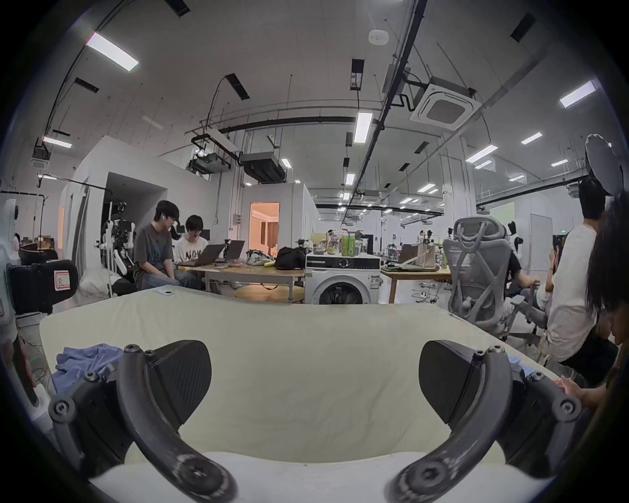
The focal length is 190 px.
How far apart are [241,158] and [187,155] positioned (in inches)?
87.14

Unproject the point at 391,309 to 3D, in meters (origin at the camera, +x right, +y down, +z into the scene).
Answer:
(0.459, 0.342, 1.014)

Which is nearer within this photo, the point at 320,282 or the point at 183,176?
the point at 320,282

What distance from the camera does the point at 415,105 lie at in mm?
2266

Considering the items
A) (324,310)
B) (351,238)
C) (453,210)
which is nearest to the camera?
(324,310)

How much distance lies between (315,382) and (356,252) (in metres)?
1.127

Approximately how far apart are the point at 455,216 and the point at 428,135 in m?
3.224

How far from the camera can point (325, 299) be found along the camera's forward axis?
1453 mm

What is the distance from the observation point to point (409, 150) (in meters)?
6.611

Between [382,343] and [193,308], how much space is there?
36.64 inches

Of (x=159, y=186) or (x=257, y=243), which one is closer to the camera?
(x=159, y=186)

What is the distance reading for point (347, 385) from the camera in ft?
1.306

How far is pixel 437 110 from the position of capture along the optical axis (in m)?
2.073

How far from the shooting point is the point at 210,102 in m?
3.891

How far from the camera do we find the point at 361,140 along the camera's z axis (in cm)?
384.8

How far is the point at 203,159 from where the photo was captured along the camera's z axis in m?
4.621

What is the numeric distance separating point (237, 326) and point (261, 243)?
6257 mm

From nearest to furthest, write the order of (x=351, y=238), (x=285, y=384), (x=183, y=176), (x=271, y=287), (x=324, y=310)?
(x=285, y=384)
(x=324, y=310)
(x=351, y=238)
(x=271, y=287)
(x=183, y=176)

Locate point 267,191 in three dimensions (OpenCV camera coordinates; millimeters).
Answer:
(-1691, -2188, 6356)

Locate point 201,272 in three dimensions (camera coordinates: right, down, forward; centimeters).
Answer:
(-103.8, 19.6, 151.5)

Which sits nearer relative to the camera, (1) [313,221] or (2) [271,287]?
(2) [271,287]

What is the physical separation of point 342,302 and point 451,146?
723.5cm

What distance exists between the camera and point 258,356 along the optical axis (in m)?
0.513
